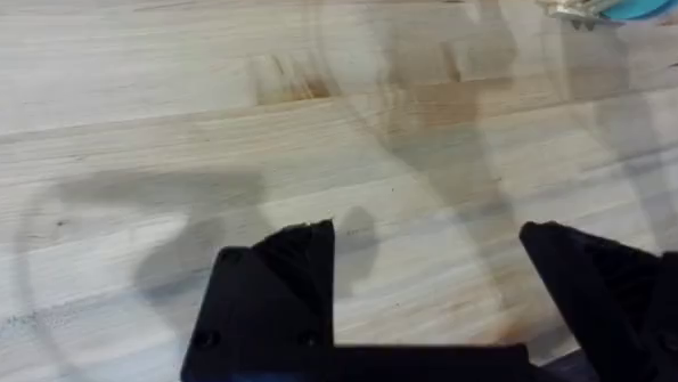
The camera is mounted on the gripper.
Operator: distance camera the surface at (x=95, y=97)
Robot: Approx. 34.3 centimeters.
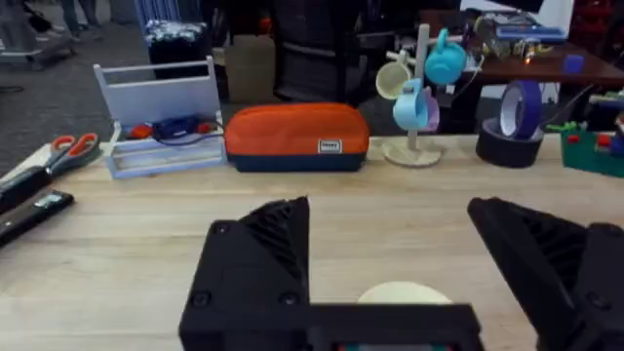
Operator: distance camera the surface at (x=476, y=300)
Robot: Approx. 36.7 centimeters.
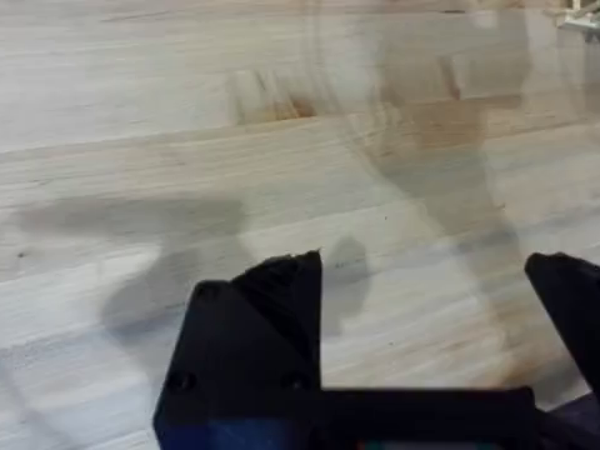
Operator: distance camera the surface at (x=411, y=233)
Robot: Approx. 44.9 centimeters.
